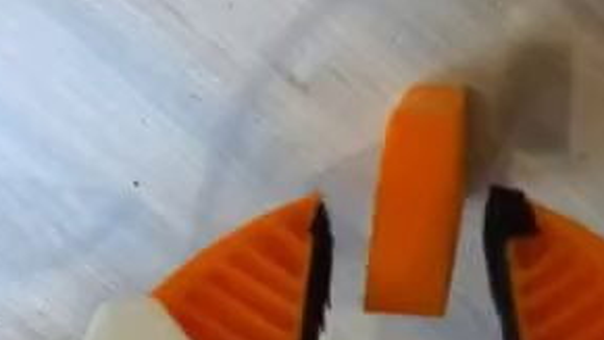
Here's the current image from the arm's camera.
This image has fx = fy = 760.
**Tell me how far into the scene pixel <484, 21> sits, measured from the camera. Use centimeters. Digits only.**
24.5

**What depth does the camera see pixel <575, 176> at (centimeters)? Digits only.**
24.9

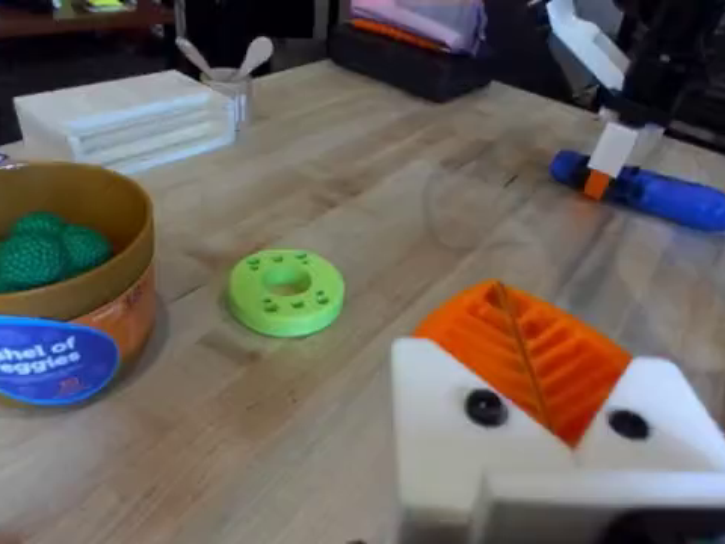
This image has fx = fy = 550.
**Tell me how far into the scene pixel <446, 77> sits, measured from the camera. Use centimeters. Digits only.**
82.1

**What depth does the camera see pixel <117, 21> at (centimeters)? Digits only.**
143.3

